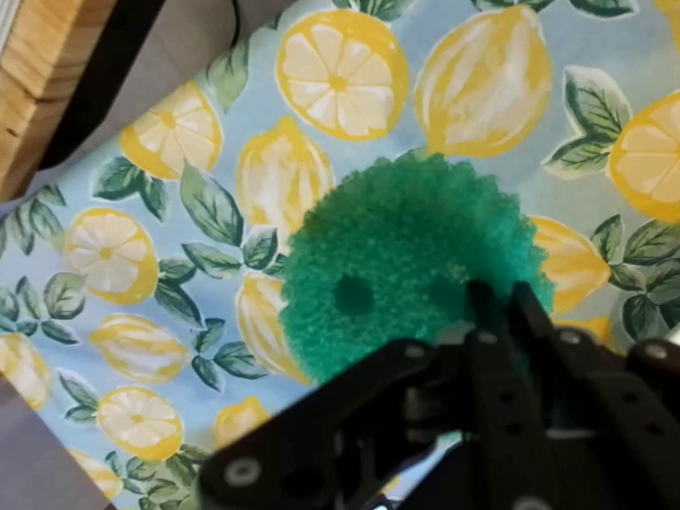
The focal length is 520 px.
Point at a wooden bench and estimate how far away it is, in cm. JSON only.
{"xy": [37, 106], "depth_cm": 34.9}
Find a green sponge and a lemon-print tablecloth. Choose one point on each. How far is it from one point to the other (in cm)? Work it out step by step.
Green sponge: pixel (392, 256), depth: about 16.3 cm
Lemon-print tablecloth: pixel (591, 42), depth: about 27.7 cm
Difference across the image: about 15.3 cm
Depth difference = 27.7 - 16.3 = 11.4 cm
Straight-line distance = sqrt(difference across the image^2 + depth difference^2) = sqrt(15.3^2 + 11.4^2) = 19.1 cm
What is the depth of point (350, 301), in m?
0.17
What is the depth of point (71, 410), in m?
0.45
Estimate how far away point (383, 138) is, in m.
0.32
